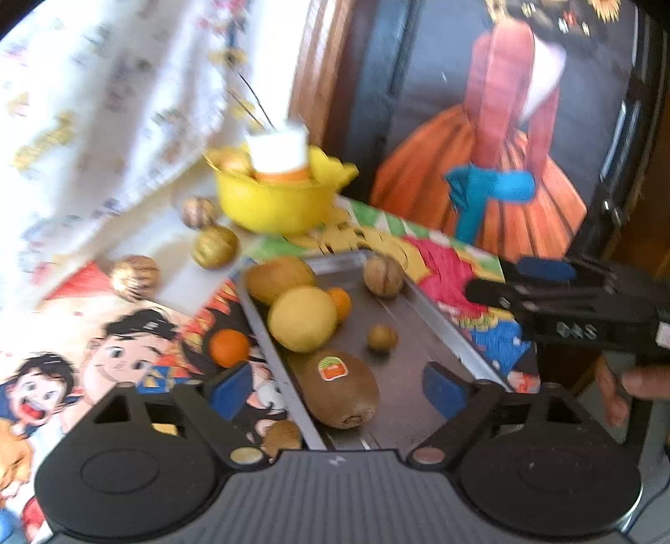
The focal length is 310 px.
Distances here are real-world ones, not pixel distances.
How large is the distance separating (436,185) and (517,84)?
13.89 inches

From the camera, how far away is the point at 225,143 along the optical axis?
0.455 meters

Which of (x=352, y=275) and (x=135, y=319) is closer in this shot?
(x=135, y=319)

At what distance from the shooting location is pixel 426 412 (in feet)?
0.820

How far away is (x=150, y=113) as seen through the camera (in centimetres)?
25.6

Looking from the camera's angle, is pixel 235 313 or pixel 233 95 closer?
pixel 235 313

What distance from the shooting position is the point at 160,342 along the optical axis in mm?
249

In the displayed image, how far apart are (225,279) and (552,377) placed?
98.6 centimetres

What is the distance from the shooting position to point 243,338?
0.249m

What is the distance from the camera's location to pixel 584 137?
1.777 feet

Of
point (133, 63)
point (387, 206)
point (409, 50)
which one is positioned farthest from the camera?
point (387, 206)

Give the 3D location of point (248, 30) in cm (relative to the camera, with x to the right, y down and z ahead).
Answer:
(-14.5, -42.7, 36.1)

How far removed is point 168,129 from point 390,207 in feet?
1.995

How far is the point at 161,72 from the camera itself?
23.9cm

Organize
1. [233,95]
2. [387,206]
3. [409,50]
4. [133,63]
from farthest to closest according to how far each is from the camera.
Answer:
[387,206] > [409,50] > [233,95] > [133,63]

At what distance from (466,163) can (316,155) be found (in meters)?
0.404

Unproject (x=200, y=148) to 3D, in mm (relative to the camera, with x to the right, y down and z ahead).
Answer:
(-190, -197, 371)

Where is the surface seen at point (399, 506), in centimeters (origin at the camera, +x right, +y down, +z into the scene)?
(1.0, 3.6, 4.2)

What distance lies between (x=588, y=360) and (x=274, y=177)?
90.1cm

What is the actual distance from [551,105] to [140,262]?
882 mm

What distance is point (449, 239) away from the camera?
0.548m

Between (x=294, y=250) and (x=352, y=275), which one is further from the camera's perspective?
(x=294, y=250)

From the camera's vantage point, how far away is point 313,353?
28.1cm
